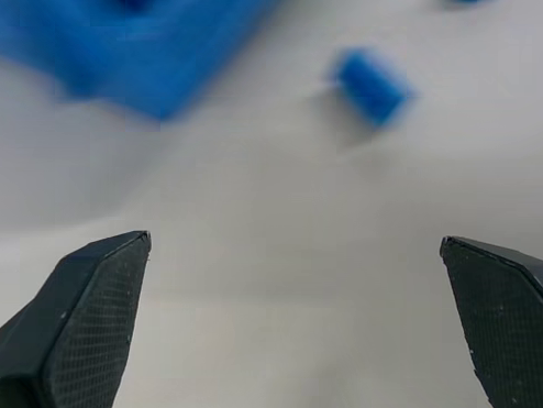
To grasp the small blue block at (379, 92), the gripper must open about 18mm.
The estimated depth of the small blue block at (379, 92) from the camera is 165mm.
